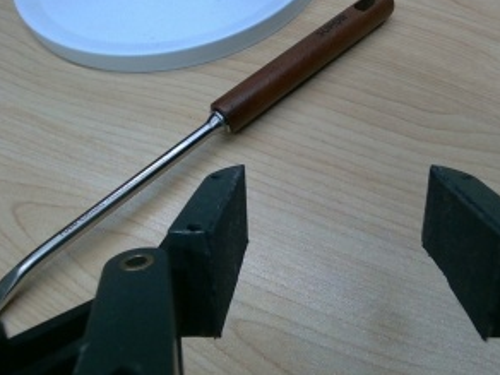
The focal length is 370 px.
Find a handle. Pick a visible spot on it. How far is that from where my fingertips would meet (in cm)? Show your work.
Where the fingertips would meet: pixel (333, 191), depth ~ 11.2 cm
Handle: pixel (247, 100), depth ~ 17.6 cm
Ahead = object depth - fingertip depth = 17.6 - 11.2 = 6.4 cm
Right of the fingertips ~ -3.5 cm
Down from the fingertips ~ -3.9 cm
Total distance = sqrt(ahead**2 + right**2 + down**2) = sqrt(6.4**2 + (-3.5)**2 + (-3.9)**2) = 8.3 cm
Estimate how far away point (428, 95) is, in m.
0.19
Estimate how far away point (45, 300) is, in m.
0.15
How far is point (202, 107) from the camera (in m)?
0.20
